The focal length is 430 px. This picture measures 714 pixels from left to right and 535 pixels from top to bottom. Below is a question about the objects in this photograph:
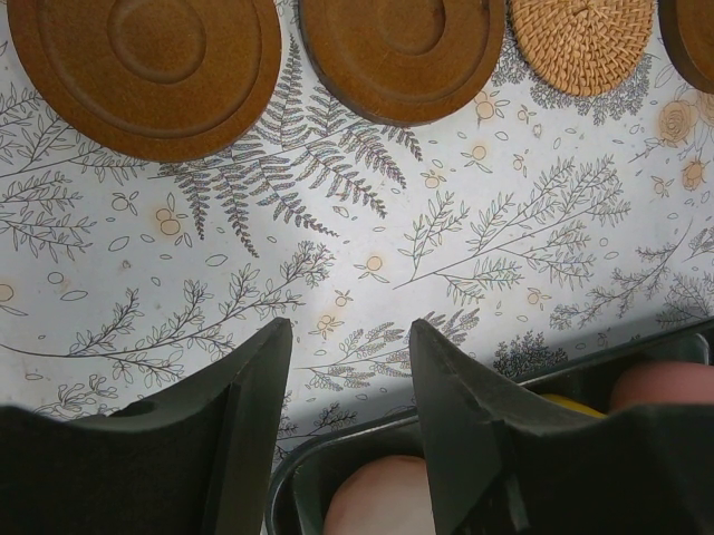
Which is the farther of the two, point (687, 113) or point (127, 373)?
point (687, 113)

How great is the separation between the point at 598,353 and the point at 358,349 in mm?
147

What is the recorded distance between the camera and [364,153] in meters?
0.231

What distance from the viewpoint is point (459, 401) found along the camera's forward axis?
0.264 feet

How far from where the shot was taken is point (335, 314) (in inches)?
9.37

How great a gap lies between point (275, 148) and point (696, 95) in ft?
0.916

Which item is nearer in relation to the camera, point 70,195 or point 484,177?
point 70,195

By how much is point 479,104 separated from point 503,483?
22.9 cm

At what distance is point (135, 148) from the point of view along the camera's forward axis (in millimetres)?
192

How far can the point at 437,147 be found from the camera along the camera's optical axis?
0.241 meters

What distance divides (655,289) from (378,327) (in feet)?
0.659

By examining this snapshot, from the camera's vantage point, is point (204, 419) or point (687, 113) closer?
point (204, 419)

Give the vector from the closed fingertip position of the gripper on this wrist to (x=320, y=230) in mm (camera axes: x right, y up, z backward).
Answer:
(-17, 41, -81)

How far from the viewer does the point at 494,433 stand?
60 mm

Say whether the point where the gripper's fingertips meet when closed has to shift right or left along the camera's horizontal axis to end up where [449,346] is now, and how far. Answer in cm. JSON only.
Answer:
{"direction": "right", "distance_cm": 2.8}

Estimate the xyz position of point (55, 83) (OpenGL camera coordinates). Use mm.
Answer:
(-129, 81, -181)

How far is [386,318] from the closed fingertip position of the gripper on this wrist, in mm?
99

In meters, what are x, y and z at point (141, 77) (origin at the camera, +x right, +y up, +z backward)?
(-0.097, 0.087, -0.191)

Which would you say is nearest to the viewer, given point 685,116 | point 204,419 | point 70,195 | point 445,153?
point 204,419

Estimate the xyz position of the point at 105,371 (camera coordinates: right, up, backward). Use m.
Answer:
(-0.124, -0.048, -0.210)

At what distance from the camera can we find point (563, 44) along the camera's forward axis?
0.247 meters

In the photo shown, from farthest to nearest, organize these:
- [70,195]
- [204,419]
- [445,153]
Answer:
1. [445,153]
2. [70,195]
3. [204,419]

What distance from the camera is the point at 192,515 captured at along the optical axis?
6.8 centimetres

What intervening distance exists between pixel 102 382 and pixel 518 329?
0.234 m

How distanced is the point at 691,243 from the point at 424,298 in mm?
203

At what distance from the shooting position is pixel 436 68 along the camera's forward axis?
0.226 m

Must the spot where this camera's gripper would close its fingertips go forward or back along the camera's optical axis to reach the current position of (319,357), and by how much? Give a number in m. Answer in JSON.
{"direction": "forward", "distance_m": 0.089}
